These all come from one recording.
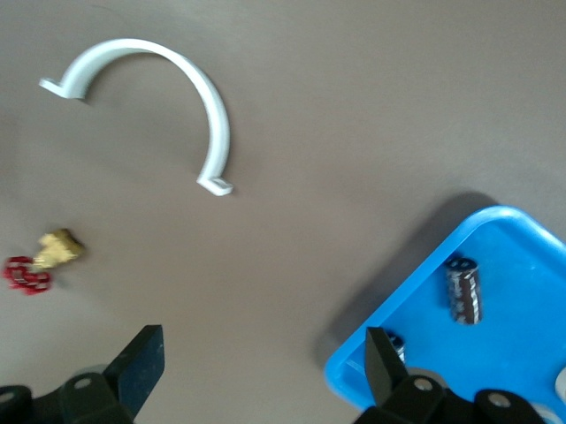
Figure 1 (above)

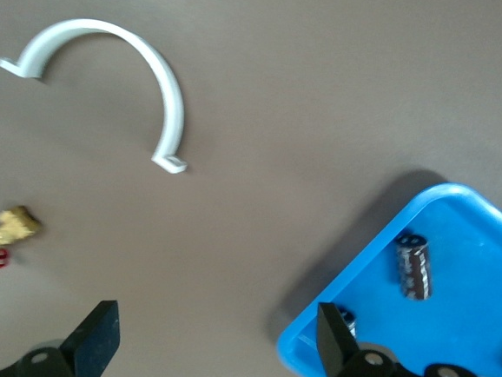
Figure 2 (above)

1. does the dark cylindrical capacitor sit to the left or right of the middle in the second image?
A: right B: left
A: right
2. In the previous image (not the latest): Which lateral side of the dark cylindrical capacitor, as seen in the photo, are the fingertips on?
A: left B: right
A: left
